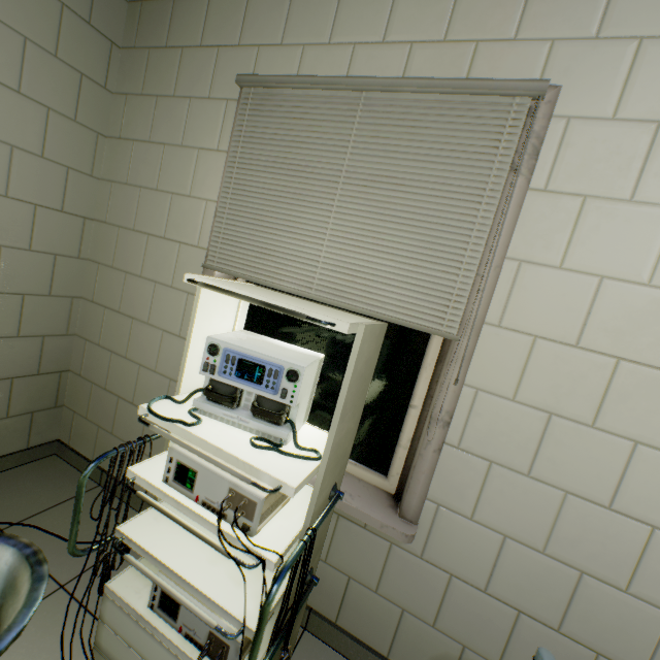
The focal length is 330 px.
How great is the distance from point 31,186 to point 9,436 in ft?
4.83

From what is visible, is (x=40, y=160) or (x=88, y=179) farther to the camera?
(x=88, y=179)

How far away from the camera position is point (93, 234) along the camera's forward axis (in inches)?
81.7

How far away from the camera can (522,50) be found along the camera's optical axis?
1181mm

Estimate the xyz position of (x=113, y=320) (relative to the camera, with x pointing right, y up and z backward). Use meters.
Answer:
(-1.33, 0.06, -2.03)

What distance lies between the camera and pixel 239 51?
163 cm

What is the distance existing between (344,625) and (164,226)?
2197 millimetres

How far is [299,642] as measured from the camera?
4.91 ft

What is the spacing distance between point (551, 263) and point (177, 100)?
199cm

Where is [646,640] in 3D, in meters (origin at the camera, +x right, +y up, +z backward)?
(1.05, -1.03, -1.10)

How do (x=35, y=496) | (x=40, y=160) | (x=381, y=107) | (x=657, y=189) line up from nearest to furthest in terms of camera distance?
(x=657, y=189), (x=381, y=107), (x=40, y=160), (x=35, y=496)

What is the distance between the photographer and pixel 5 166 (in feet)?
5.38

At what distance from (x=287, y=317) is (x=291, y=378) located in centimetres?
79

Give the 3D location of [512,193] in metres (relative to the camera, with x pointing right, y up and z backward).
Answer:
(0.64, 0.48, -1.16)

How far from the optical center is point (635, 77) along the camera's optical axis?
1065 mm

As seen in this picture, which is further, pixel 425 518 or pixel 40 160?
pixel 40 160

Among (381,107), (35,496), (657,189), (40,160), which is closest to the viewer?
(657,189)

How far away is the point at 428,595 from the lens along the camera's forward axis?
136 centimetres

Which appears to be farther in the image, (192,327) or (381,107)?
(381,107)

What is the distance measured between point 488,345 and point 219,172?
5.00ft

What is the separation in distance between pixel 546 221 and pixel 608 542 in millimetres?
1130

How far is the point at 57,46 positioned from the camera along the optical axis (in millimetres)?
1683

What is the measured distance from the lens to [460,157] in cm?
123
